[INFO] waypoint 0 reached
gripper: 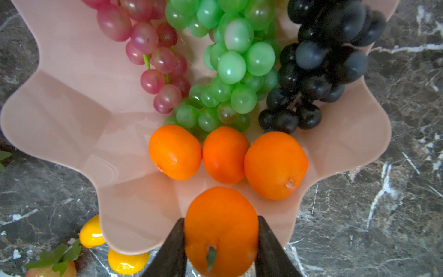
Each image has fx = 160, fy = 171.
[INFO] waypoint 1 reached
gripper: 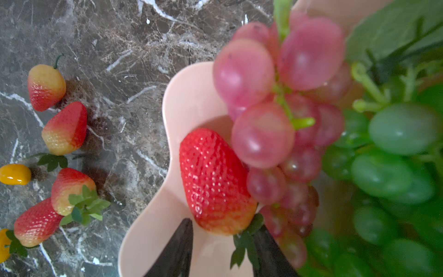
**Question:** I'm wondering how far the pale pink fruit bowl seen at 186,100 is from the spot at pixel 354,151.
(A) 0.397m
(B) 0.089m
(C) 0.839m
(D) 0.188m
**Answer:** B

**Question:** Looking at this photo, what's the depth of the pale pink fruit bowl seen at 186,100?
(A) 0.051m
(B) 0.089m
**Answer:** B

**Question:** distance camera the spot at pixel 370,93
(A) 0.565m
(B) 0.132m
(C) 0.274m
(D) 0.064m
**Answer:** D

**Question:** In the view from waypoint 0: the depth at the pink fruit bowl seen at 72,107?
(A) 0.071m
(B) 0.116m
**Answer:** B

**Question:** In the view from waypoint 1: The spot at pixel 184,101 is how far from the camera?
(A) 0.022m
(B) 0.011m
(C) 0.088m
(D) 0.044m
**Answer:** C

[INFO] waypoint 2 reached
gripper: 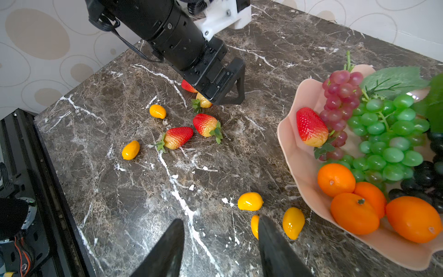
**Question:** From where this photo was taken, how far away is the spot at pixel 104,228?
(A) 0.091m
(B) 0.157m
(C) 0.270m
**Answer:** C

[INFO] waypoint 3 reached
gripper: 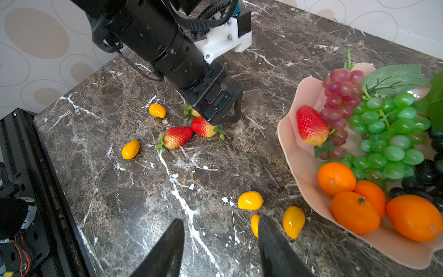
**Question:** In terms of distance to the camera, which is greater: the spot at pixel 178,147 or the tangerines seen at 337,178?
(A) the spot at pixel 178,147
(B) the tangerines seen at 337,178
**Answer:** A

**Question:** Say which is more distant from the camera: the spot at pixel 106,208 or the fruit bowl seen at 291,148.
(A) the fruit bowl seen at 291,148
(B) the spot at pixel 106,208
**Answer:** B

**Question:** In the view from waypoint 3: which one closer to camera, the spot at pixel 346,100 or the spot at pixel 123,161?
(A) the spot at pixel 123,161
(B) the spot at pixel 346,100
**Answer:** B

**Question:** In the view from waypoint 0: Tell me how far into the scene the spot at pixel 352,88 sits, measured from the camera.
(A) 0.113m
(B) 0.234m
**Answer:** A

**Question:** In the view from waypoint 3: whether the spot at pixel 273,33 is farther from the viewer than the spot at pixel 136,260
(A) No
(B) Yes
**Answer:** B

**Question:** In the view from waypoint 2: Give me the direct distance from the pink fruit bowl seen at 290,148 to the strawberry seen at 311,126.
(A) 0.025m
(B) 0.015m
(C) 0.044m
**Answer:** C

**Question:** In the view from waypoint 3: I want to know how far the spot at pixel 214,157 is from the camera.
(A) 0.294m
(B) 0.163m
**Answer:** A

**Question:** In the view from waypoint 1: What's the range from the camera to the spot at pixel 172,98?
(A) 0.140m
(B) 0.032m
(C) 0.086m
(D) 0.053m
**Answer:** C

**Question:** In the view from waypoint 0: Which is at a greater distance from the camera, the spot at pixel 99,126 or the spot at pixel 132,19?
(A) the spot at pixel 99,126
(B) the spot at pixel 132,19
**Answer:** A

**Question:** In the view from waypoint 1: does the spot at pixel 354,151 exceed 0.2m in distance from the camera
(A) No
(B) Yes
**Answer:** A

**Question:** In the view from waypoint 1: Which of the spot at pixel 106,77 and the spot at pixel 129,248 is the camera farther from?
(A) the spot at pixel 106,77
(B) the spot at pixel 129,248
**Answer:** A

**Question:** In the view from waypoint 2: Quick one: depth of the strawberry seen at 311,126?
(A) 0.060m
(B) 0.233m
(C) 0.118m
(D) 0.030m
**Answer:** B

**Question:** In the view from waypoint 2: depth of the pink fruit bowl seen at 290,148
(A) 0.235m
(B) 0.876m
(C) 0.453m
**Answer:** A

